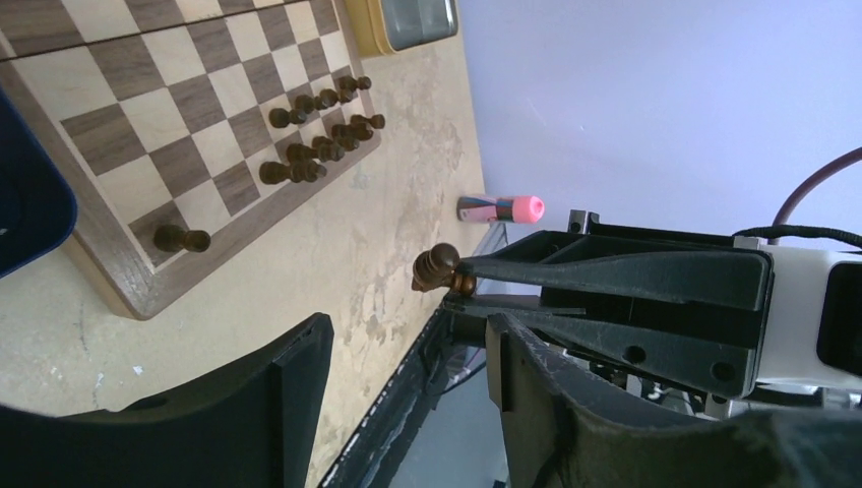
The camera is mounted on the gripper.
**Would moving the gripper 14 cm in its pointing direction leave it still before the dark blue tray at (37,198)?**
No.

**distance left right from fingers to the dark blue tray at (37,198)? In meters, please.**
For the dark blue tray at (37,198): 0.183 m left.

